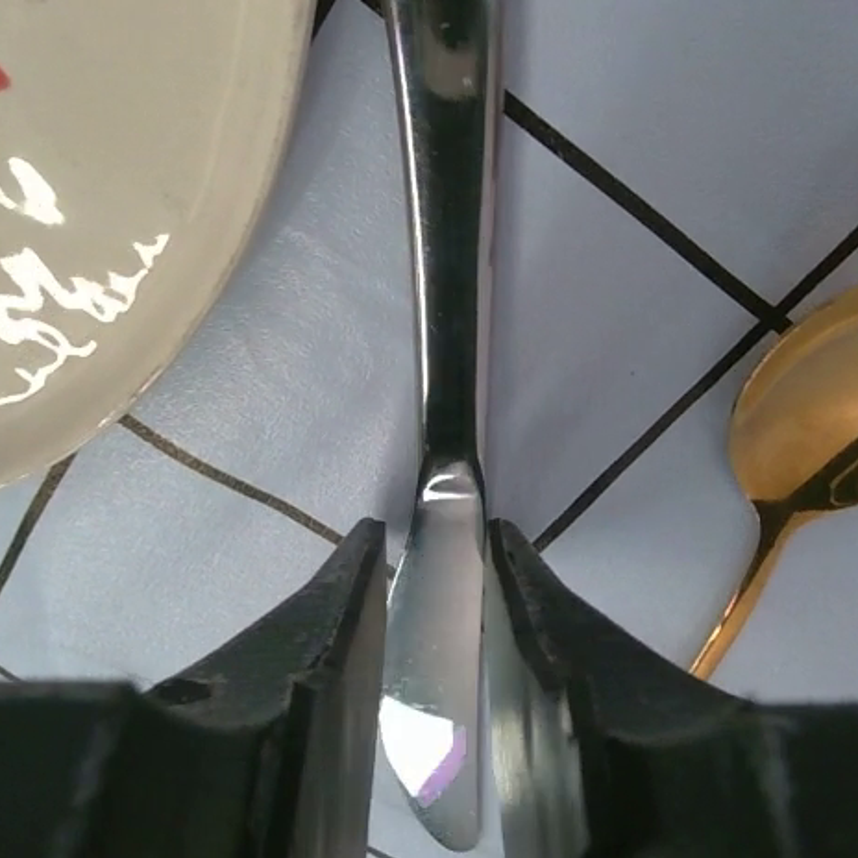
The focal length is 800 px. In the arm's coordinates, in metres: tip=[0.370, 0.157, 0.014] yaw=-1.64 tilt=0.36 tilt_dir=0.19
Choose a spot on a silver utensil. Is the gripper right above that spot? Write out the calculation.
Silver utensil: at (446, 278)
Where the gripper would land: (436, 531)
Gap right in the picture ≈ 0.002 m
Gap up in the picture ≈ 0.049 m
Picture right, in the arm's axes = (cos(yaw), sin(yaw)) = (cos(-1.64), sin(-1.64)) = (-0.069, -0.998)
Picture up, in the arm's axes = (-sin(yaw), cos(yaw)) = (0.998, -0.069)
Move = gap right × picture right + gap up × picture up = 0.002 × (-0.069, -0.998) + 0.049 × (0.998, -0.069) = (0.049, -0.005) m
Goal = tip + move = (0.370, 0.157) + (0.049, -0.005) = (0.419, 0.152) m
Length of the move = √(0.049² + (-0.005)²) = 0.049 m
Lined up (within 0.02 m)? 0.049 ≥ 0.02, so no
